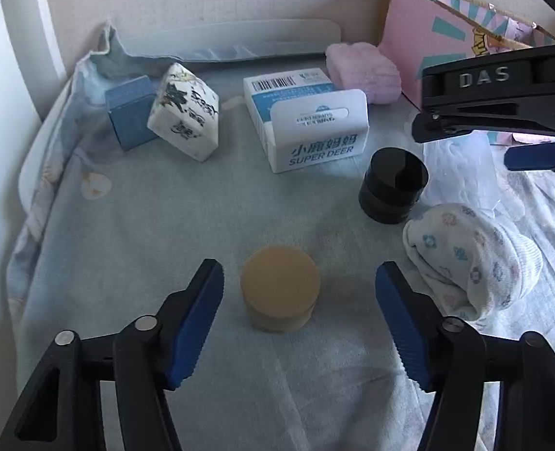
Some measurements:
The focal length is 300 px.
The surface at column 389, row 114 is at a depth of 24.2 cm.
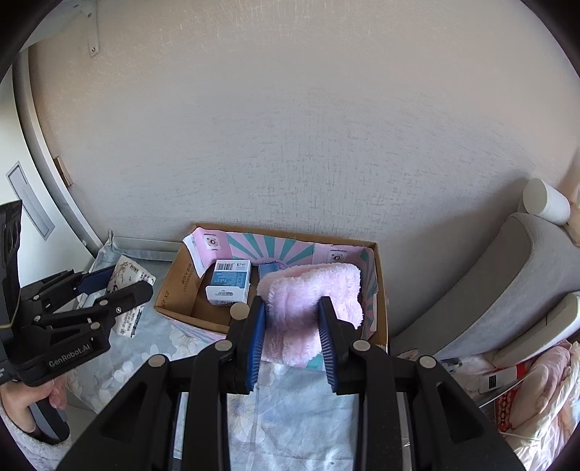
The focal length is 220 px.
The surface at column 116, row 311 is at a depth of 12.7 cm.
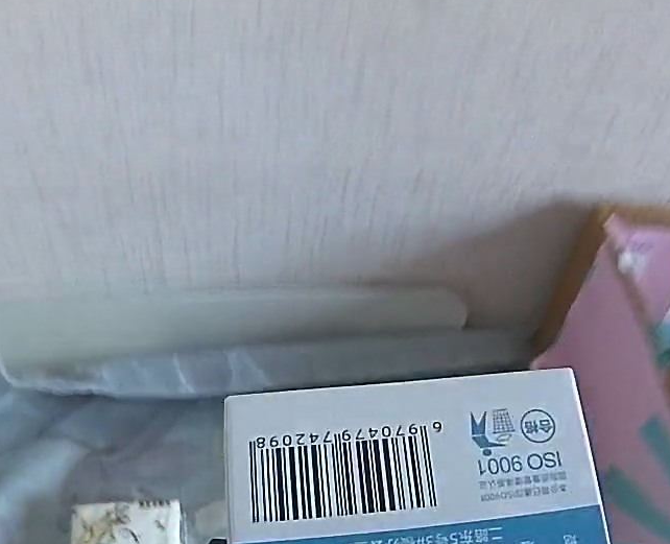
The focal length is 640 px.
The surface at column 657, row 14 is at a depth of 22.4 cm.
